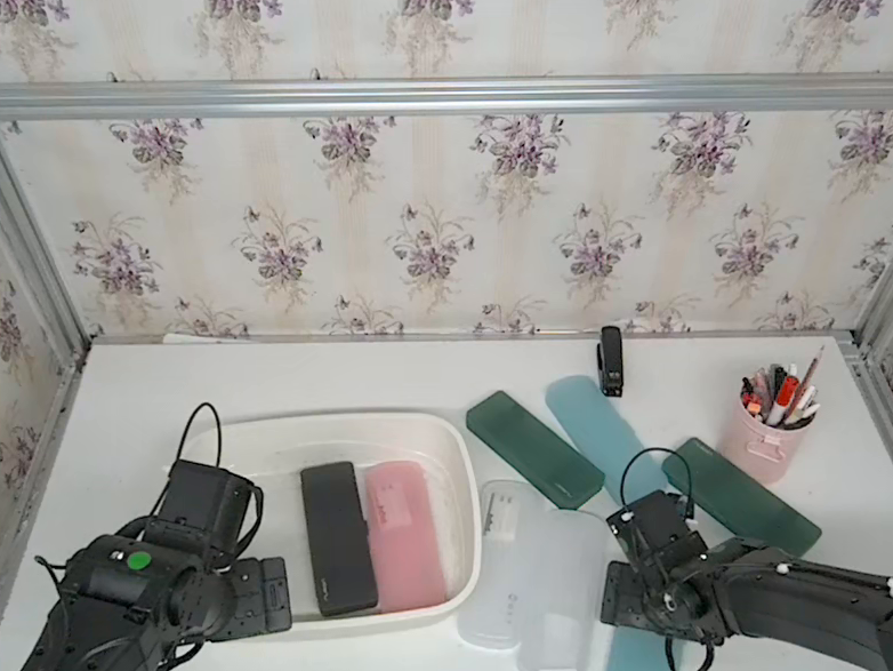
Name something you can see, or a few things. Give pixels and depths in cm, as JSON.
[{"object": "black pencil case", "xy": [343, 568], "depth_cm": 96.4}, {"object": "pink pencil case", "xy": [407, 551], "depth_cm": 100.4}, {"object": "small black device", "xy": [611, 354], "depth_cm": 116.9}, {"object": "pink pen cup", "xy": [775, 407], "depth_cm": 101.6}]
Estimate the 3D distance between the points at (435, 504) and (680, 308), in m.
0.50
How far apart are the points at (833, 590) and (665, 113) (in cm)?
66.8
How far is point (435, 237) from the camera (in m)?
1.15
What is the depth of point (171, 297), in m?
1.20
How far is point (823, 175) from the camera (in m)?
1.09
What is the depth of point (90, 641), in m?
0.50
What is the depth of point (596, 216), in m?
1.13
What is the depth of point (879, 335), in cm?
124.7
